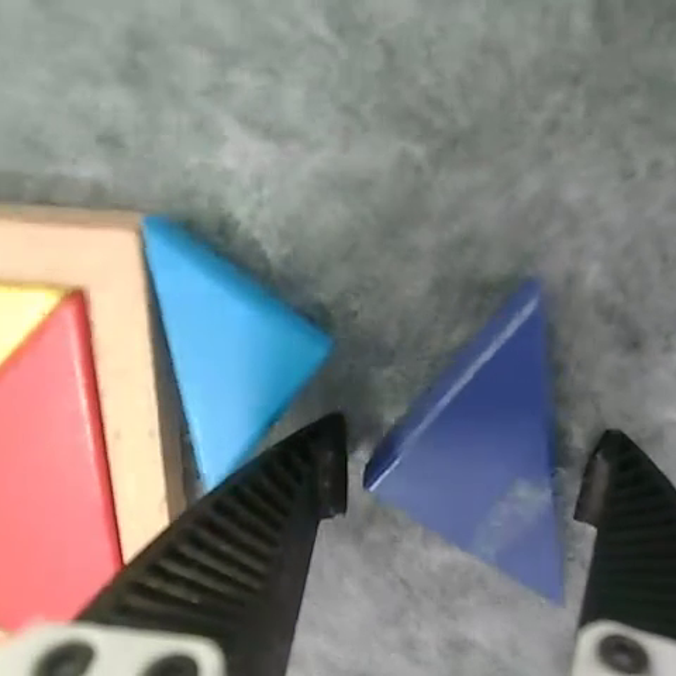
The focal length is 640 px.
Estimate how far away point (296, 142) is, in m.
0.101
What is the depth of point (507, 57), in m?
0.094
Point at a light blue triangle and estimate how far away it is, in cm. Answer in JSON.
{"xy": [230, 345], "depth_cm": 10.3}
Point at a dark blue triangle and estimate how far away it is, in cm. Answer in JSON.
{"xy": [489, 409], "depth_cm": 10.9}
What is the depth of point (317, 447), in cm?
11.0
